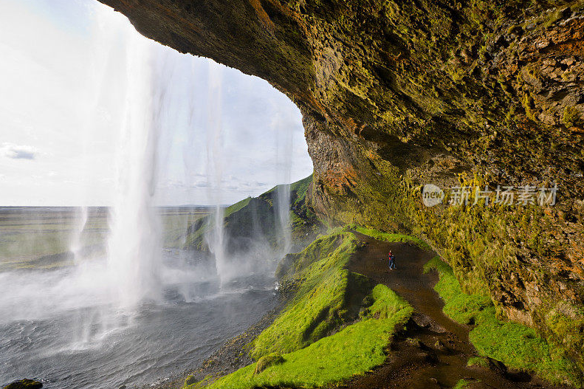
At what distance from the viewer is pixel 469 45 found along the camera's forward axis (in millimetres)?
7656

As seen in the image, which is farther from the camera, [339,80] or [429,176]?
[429,176]

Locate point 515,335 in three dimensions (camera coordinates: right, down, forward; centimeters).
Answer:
(1094, 691, 1165)

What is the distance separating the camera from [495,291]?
13505 mm

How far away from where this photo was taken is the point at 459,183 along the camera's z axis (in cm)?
1595

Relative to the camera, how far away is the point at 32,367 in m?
19.2

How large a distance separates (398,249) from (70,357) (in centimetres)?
3318

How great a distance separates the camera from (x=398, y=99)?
11.6 meters

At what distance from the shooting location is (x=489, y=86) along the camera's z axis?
8.11 m

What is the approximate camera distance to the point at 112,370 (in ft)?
61.6

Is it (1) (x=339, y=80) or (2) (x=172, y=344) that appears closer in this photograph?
(1) (x=339, y=80)

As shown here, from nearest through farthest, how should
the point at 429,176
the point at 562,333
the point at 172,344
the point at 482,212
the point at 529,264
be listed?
the point at 562,333 < the point at 529,264 < the point at 482,212 < the point at 429,176 < the point at 172,344

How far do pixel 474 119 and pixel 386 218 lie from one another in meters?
21.8

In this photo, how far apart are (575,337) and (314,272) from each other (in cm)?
2378

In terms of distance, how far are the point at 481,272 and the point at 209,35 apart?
23.1 meters

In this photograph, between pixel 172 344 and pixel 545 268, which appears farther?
pixel 172 344

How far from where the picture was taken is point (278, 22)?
1221 centimetres

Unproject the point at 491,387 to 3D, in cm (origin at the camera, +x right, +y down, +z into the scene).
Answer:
(702, 679, 838)

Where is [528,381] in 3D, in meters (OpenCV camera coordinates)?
(9.04, 7.16, 9.11)

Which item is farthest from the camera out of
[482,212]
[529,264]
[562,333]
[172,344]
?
[172,344]

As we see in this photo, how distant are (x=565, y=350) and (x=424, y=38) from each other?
13250 millimetres

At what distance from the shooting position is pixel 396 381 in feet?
30.6

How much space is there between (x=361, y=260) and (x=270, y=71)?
2063 centimetres
